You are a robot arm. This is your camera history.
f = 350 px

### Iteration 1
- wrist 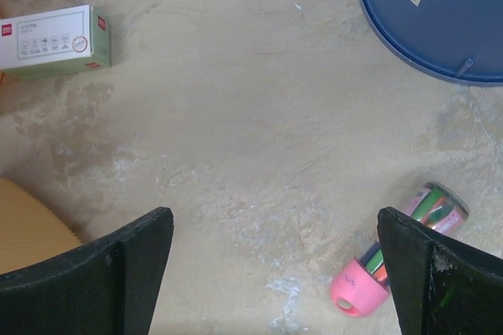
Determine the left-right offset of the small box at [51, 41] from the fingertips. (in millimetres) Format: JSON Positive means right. {"right_mm": -233}

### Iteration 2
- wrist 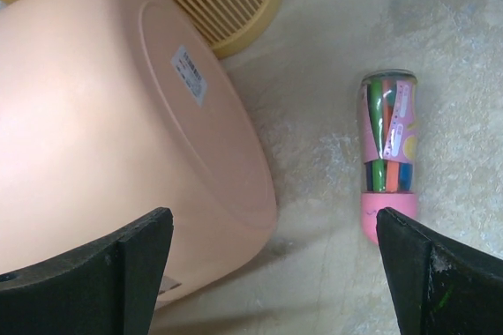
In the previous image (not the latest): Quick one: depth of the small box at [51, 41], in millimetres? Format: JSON {"estimate_mm": 354}
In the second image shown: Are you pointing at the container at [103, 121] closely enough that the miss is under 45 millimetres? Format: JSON {"estimate": false}
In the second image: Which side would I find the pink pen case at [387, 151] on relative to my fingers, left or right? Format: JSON {"estimate": "right"}
